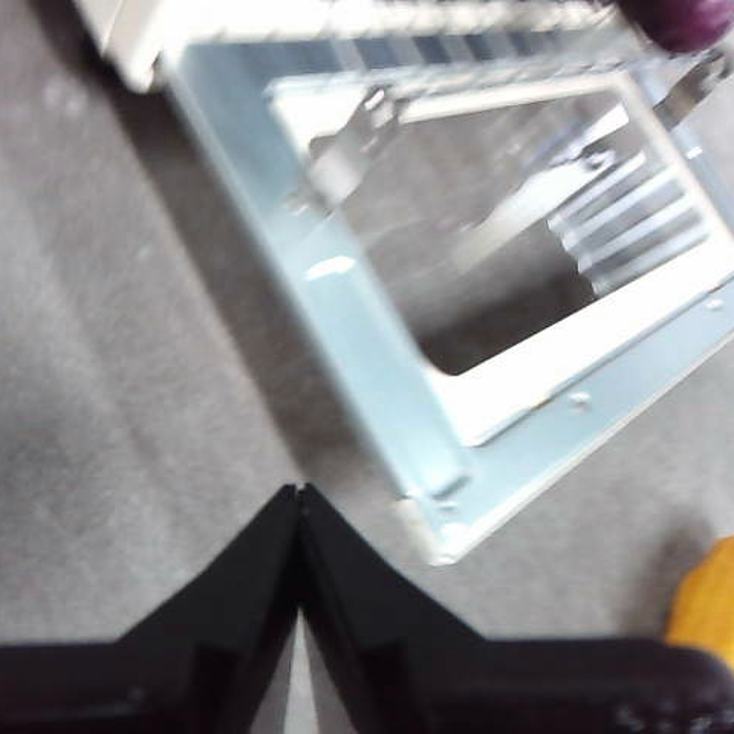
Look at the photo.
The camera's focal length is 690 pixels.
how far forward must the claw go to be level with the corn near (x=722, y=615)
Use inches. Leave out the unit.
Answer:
4.2
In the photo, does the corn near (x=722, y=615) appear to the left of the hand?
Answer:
no
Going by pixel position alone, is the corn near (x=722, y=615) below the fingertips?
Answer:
yes
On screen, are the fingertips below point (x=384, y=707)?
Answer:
no
